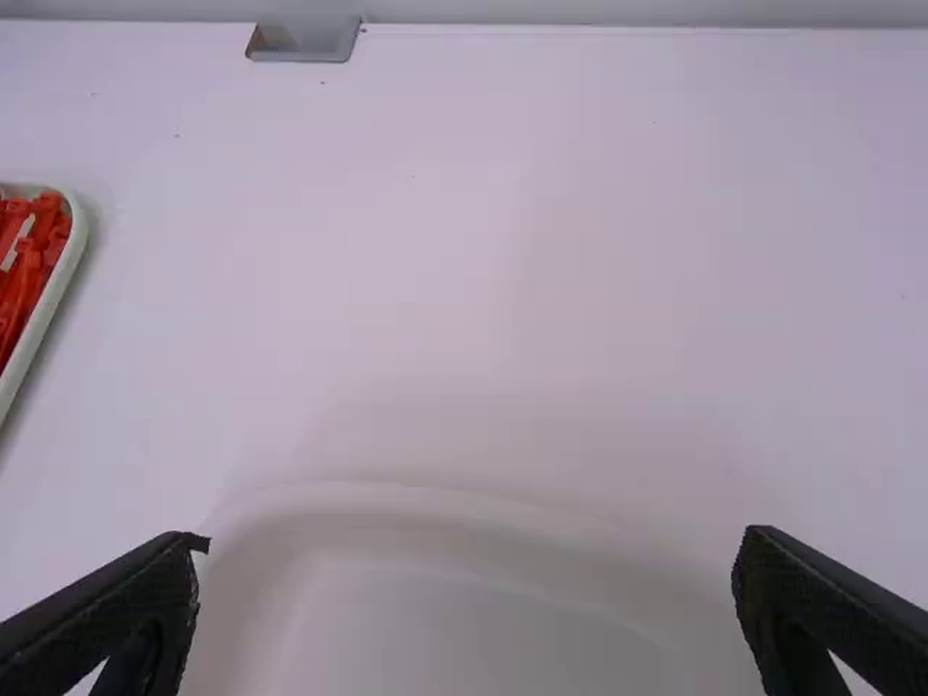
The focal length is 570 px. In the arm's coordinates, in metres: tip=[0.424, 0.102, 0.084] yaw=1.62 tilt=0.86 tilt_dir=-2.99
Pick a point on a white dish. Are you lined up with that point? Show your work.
White dish: at (435, 509)
Spot straight below the gripper: (512, 581)
Offset right in the picture ≈ -0.021 m
Offset up in the picture ≈ 0.020 m
Picture right, in the arm's axes = (cos(yaw), sin(yaw)) = (cos(1.62), sin(1.62)) = (-0.049, 0.999)
Picture up, in the arm's axes = (-sin(yaw), cos(yaw)) = (-0.999, -0.049)
Move = offset right · picture right + offset up · picture up = -0.021 · (-0.049, 0.999) + 0.020 · (-0.999, -0.049) = (-0.019, -0.022) m
Target = tip + move = (0.424, 0.102) + (-0.019, -0.022) = (0.405, 0.080) m
Distance to move = √((-0.019)² + (-0.022)²) = 0.029 m
Lined up (within 0.02 m)? 0.029 ≥ 0.02, so no
